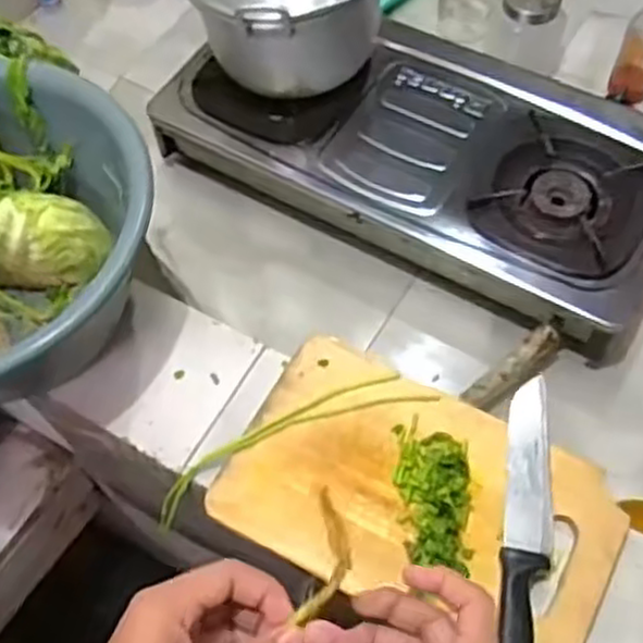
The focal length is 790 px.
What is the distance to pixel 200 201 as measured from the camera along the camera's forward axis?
119.0 centimetres

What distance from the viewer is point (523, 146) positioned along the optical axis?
3.352 feet

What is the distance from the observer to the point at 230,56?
106.6 cm

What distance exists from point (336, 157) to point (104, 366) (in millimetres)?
494

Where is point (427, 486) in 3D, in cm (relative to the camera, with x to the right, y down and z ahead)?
(8.1, 12.7, 60.4)

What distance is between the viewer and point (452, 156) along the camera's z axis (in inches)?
40.98

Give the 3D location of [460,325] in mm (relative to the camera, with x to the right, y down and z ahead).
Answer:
(194, 6, 1107)

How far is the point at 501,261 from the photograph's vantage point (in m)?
0.966

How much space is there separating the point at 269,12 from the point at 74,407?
511 mm

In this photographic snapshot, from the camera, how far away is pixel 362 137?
1071 millimetres

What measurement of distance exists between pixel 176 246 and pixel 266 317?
7.97 inches

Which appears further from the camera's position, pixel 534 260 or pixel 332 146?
pixel 332 146

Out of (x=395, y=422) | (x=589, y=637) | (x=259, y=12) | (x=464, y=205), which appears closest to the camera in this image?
(x=589, y=637)

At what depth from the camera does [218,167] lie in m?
1.109

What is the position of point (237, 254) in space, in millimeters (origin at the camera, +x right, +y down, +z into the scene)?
(-123, -99, 1157)

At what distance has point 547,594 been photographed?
0.583m

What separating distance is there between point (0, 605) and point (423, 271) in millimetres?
652

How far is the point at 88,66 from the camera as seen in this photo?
1363 millimetres

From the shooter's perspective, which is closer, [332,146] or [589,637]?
[589,637]

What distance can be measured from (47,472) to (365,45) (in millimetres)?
665

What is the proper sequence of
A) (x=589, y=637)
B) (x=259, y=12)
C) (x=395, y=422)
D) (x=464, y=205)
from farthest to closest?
(x=464, y=205) > (x=259, y=12) > (x=395, y=422) > (x=589, y=637)

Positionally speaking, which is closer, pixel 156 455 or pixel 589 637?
pixel 589 637

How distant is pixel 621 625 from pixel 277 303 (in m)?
0.624
